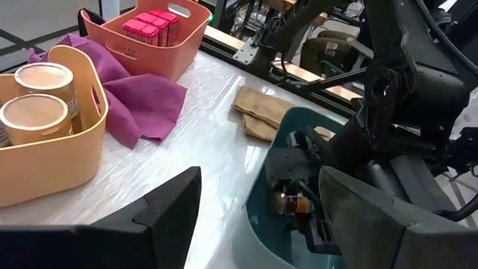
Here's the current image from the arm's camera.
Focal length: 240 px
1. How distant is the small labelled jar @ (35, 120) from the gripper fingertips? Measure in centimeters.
It's 27.1 cm.
